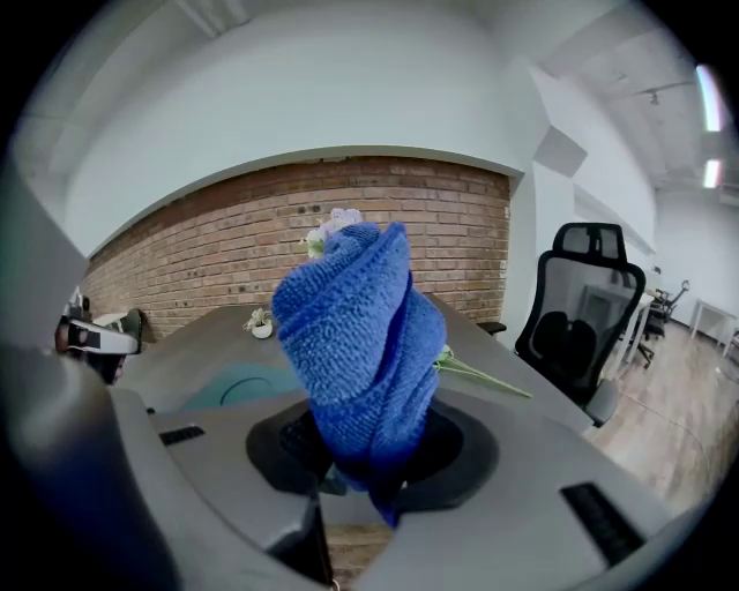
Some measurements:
Query: From where the camera stands, is the point at (449,209) or the blue cloth seen at (364,336) closer?
(1) the point at (449,209)
(2) the blue cloth seen at (364,336)
Result: (2) the blue cloth seen at (364,336)
Query: Give the depth of the point at (252,274) relative to the camera.
(1) 32 inches
(2) 50 inches
(3) 80 inches
(4) 20 inches
Result: (1) 32 inches
Query: Say which is nearer to the lens: the point at (457,214) or the point at (359,354).
(1) the point at (457,214)
(2) the point at (359,354)
Result: (2) the point at (359,354)
Query: From this vantage point, how far off is the point at (523,244)?
(1) 10 inches
(2) 29 inches
(3) 17 inches
(4) 50 inches
Result: (2) 29 inches
